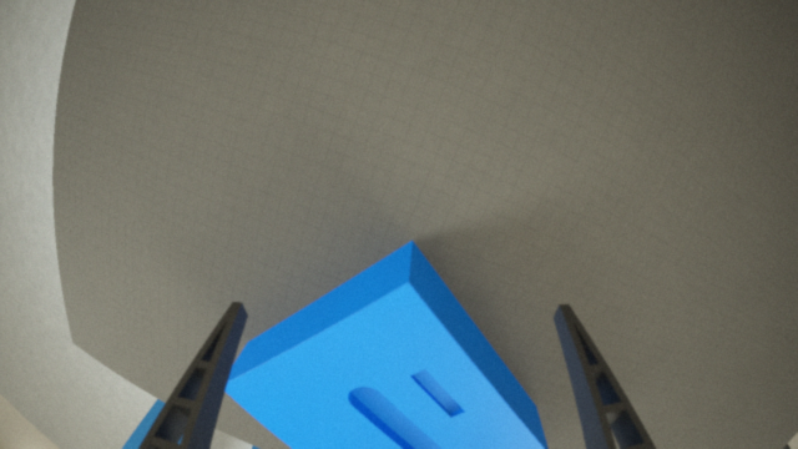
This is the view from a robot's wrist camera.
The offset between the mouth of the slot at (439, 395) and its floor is 0.4 centimetres.
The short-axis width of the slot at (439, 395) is 1.1 centimetres.
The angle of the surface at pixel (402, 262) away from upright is 0°.
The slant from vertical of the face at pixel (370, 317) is 90°.
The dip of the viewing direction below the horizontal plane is 70°.
